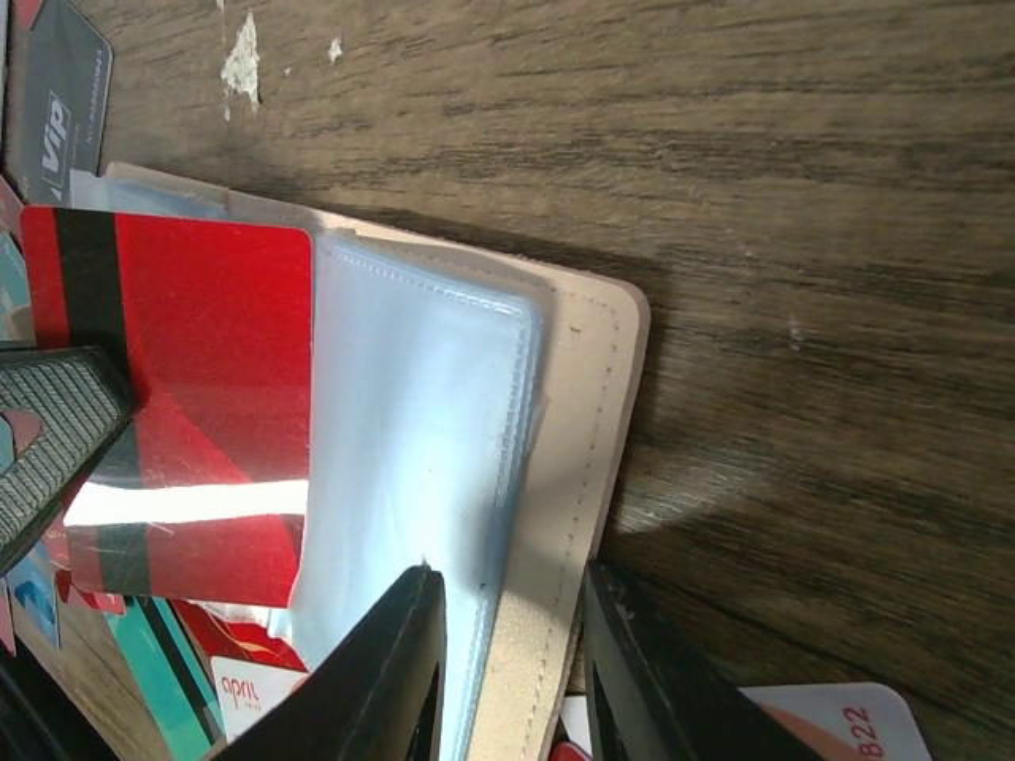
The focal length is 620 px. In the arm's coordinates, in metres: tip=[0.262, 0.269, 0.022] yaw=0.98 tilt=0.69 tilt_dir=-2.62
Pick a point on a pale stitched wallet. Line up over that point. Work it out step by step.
Pale stitched wallet: pixel (593, 316)
Going straight down, the gripper lands at: (533, 591)
Offset right in the image ≈ 0.011 m
Offset up in the image ≈ 0.045 m
Image right, in the arm's axes = (cos(yaw), sin(yaw)) = (cos(0.98), sin(0.98)) = (0.557, 0.830)
Image up, in the arm's axes = (-sin(yaw), cos(yaw)) = (-0.830, 0.557)
Move = offset right * image right + offset up * image up = 0.011 * (0.557, 0.830) + 0.045 * (-0.830, 0.557) = (-0.031, 0.034) m
Target = tip + move = (0.262, 0.269) + (-0.031, 0.034) = (0.231, 0.303) m
Length of the move = sqrt((-0.031)^2 + 0.034^2) = 0.046 m
Already lined up (within 0.02 m)? 0.046 >= 0.02, so no
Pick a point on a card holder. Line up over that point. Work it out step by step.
Card holder: pixel (424, 352)
Going straight down, the gripper lands at: (533, 591)
Offset right in the image ≈ -0.018 m
Offset up in the image ≈ 0.038 m
Image right, in the arm's axes = (cos(yaw), sin(yaw)) = (cos(0.98), sin(0.98)) = (0.557, 0.830)
Image up, in the arm's axes = (-sin(yaw), cos(yaw)) = (-0.830, 0.557)
Move = offset right * image right + offset up * image up = -0.018 * (0.557, 0.830) + 0.038 * (-0.830, 0.557) = (-0.042, 0.006) m
Target = tip + move = (0.262, 0.269) + (-0.042, 0.006) = (0.220, 0.275) m
Length of the move = sqrt((-0.042)^2 + 0.006^2) = 0.042 m
Already lined up (within 0.02 m)? 0.042 >= 0.02, so no
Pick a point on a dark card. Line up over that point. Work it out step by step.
Dark card: pixel (68, 54)
Going straight down, the gripper lands at: (533, 591)
Offset right in the image ≈ -0.163 m
Offset up in the image ≈ 0.116 m
Image right, in the arm's axes = (cos(yaw), sin(yaw)) = (cos(0.98), sin(0.98)) = (0.557, 0.830)
Image up, in the arm's axes = (-sin(yaw), cos(yaw)) = (-0.830, 0.557)
Move = offset right * image right + offset up * image up = -0.163 * (0.557, 0.830) + 0.116 * (-0.830, 0.557) = (-0.187, -0.071) m
Target = tip + move = (0.262, 0.269) + (-0.187, -0.071) = (0.075, 0.198) m
Length of the move = sqrt((-0.187)^2 + (-0.071)^2) = 0.200 m
Already lined up (within 0.02 m)? 0.200 >= 0.02, so no
